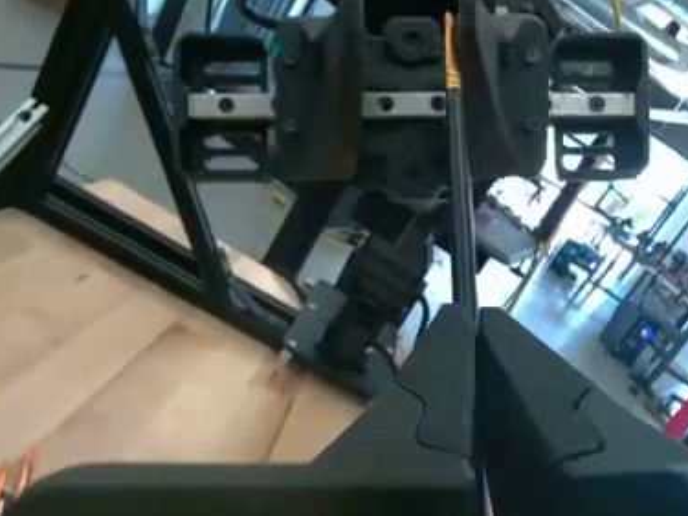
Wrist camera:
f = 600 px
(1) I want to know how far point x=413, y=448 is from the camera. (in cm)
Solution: About 6.0 cm.
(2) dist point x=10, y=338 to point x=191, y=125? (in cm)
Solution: roughly 32.3 cm
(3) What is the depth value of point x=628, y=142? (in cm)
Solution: Looks like 22.4 cm.
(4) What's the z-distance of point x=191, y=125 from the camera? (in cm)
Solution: It's about 23.7 cm away.
